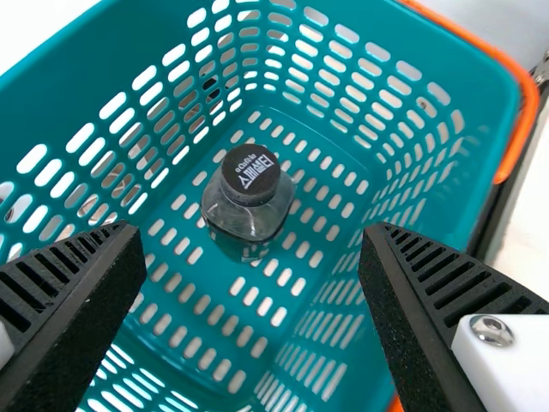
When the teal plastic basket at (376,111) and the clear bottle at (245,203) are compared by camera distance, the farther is the teal plastic basket.
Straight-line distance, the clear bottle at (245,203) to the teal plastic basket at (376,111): 0.21 meters.
